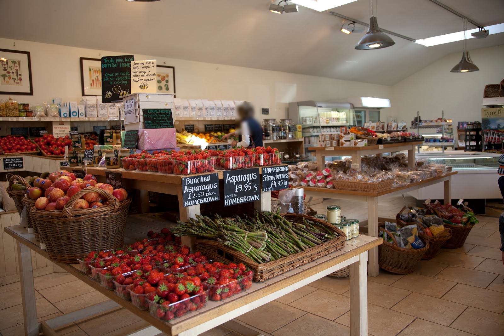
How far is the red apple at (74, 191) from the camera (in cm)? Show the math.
Edge pixels: (66, 195), (79, 185)
Physical size: about 8.9 cm
Apparent size = sqrt((79 - 66)^2 + (195 - 185)^2) = 16 px
Focal length: about 360 px
Depth = focal length * physical size / apparent size = 360 * 8.9 / 16 = 200.2 cm
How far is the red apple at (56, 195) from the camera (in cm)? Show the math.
Edge pixels: (49, 200), (63, 190)
Physical size: about 9.3 cm
Apparent size = sqrt((63 - 49)^2 + (200 - 190)^2) = 17 px
Depth = focal length * physical size / apparent size = 360 * 9.3 / 17 = 196.9 cm
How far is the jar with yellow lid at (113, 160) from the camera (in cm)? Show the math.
Edge pixels: (112, 149), (112, 168)
Physical size: about 13.8 cm
Apparent size = 168 - 149 = 19 px
Depth = focal length * physical size / apparent size = 360 * 13.8 / 19 = 261.5 cm
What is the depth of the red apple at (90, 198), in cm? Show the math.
Edge pixels: (83, 198), (98, 193)
Physical size: about 8.4 cm
Apparent size = sqrt((98 - 83)^2 + (198 - 193)^2) = 16 px
Depth = focal length * physical size / apparent size = 360 * 8.4 / 16 = 189.0 cm
